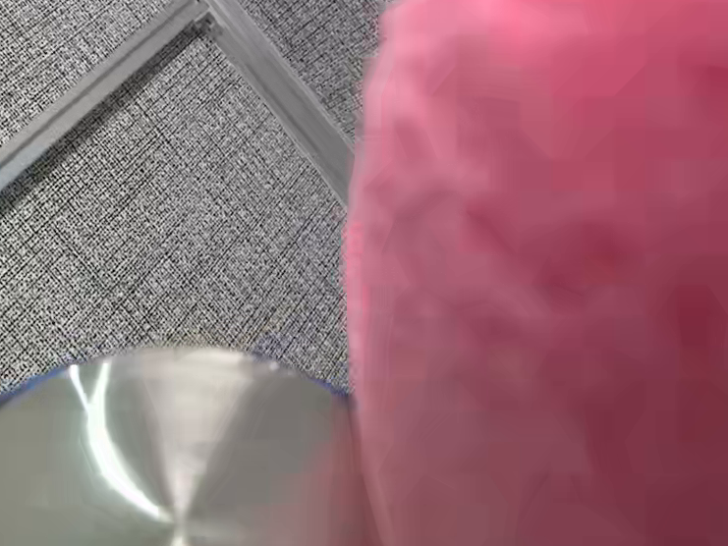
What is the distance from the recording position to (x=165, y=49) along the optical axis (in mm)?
704

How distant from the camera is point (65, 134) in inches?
23.84

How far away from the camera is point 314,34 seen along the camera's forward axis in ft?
2.351

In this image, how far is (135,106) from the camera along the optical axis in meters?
0.672

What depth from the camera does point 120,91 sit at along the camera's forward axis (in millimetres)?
662

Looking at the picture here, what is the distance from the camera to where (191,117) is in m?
0.716

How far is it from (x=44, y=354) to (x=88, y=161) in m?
0.188

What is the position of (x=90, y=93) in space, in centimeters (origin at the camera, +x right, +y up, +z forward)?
(-27.5, 17.0, 61.7)

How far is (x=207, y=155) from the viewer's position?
724mm

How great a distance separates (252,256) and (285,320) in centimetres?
7.6

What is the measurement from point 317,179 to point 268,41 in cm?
16.8

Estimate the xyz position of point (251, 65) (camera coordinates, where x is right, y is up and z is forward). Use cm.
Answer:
(-13.1, 23.0, 75.9)

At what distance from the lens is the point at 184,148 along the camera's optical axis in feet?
2.315

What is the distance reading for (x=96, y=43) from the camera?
65.0 centimetres

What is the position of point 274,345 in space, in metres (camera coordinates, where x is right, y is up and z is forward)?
(-0.103, -0.073, 0.748)
